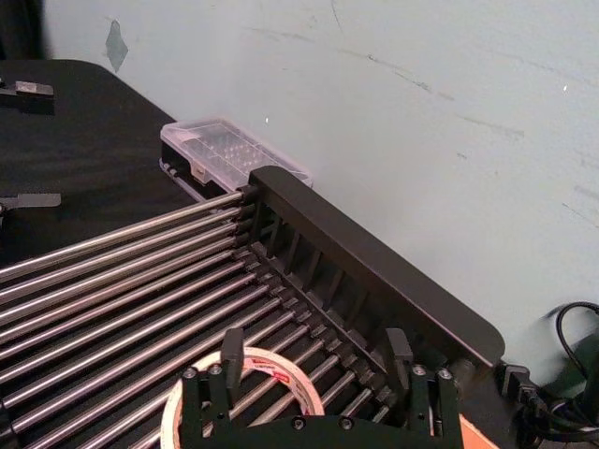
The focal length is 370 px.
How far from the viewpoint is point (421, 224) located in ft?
1.078

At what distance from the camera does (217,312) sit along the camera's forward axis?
274mm

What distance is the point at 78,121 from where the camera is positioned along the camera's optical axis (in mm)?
475

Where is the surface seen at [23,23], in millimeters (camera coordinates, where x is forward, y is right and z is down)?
(719, -546, -405)

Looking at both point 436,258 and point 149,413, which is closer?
point 149,413

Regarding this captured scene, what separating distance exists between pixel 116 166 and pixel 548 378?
469mm

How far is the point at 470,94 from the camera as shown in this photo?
26.6 cm

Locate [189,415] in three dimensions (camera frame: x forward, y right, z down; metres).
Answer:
(0.141, -0.043, 0.071)

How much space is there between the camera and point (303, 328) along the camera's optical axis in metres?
0.281

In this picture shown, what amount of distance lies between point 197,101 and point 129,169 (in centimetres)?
14.3

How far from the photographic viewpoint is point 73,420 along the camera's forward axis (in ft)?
0.655

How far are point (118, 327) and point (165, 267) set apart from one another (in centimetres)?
5.3

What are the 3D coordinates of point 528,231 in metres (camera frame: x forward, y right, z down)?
(0.269, 0.167, 0.001)

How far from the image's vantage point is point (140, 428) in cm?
21.0

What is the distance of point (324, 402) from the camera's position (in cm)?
24.0

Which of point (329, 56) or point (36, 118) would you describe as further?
point (36, 118)

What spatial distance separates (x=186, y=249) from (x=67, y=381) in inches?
4.43

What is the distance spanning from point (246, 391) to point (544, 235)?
0.770 ft

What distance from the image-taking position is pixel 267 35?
1.236 ft

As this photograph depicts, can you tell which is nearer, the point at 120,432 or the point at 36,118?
the point at 120,432

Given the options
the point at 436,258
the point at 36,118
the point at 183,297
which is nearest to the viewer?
the point at 183,297

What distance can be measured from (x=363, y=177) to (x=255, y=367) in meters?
0.201

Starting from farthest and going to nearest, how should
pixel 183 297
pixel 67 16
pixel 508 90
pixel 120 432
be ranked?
pixel 67 16 > pixel 183 297 > pixel 508 90 > pixel 120 432
